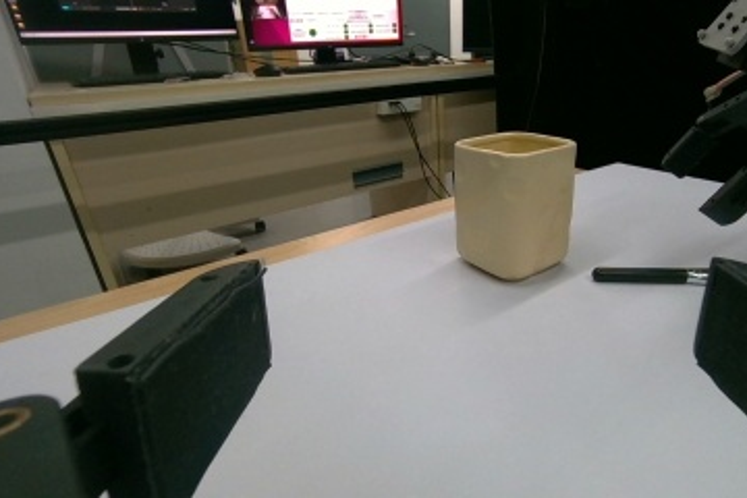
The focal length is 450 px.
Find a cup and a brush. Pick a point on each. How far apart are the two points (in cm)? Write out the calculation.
Cup: pixel (515, 204), depth ≈ 34.6 cm
Brush: pixel (646, 274), depth ≈ 36.8 cm
Difference in the image plane ≈ 12.5 cm
Depth difference = 36.8 - 34.6 = 2.2 cm
Total distance = √(difference in the image plane² + depth difference²) = √(12.5² + 2.2²) = 12.7 cm
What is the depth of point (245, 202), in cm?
143.9
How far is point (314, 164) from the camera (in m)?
1.521
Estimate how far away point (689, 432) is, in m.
0.228
